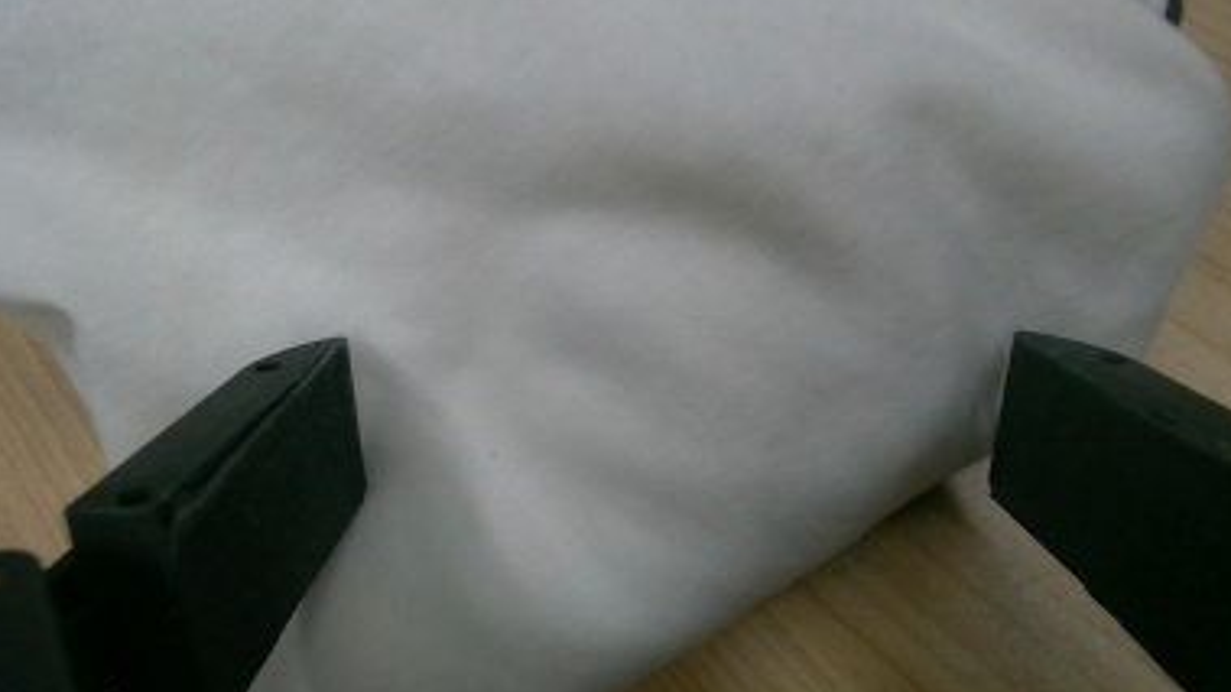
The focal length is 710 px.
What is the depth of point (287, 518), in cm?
6.9
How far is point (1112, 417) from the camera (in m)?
0.07
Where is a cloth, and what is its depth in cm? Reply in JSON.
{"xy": [654, 277], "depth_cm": 7.8}
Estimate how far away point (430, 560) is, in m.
0.08
